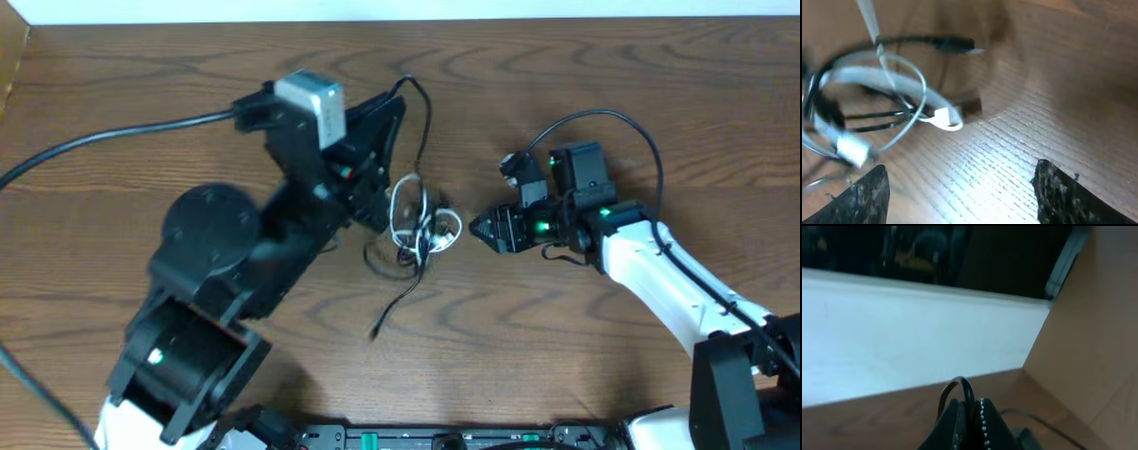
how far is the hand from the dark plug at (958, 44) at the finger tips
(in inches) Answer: That's about 5.0 inches.
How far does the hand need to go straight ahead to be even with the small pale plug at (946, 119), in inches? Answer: The small pale plug at (946, 119): 3.9 inches.
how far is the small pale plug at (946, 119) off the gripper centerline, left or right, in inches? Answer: Roughly 0.3 inches left for the small pale plug at (946, 119).
